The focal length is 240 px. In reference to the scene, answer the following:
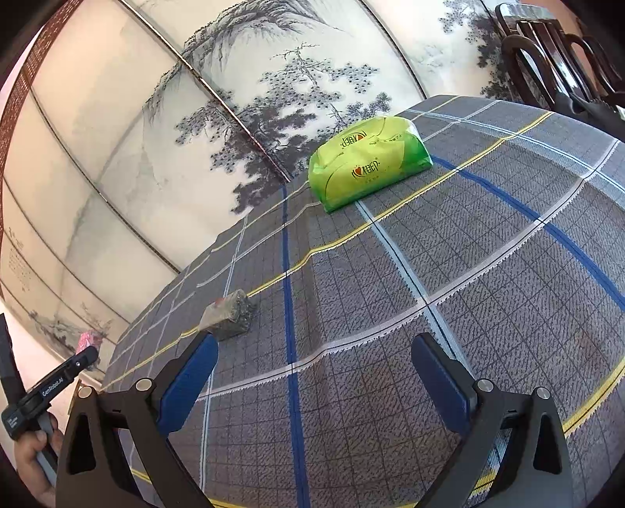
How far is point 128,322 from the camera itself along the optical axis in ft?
2.905

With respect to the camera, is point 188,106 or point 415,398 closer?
point 415,398

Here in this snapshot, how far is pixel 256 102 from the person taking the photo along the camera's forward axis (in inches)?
19.06

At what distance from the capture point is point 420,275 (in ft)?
0.493

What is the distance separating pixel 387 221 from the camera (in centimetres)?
20.9

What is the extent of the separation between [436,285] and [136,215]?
0.818 meters

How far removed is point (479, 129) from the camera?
21.1 cm

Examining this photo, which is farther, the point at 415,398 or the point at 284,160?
the point at 284,160

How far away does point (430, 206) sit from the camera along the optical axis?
184 millimetres

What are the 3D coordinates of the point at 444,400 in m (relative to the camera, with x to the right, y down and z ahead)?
(0.048, 0.050, 0.069)

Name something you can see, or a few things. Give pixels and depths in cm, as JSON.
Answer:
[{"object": "green packet", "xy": [367, 160], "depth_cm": 22.7}]

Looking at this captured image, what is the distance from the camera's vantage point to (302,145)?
0.571 meters

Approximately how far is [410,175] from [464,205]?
3.38 inches

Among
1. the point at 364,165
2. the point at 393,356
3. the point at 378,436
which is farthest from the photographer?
the point at 364,165

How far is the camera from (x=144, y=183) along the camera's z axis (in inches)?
21.77

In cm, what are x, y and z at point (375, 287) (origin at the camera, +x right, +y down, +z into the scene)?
(4.4, 1.6, 16.8)

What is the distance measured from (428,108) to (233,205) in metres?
0.550

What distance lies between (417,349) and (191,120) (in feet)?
2.180
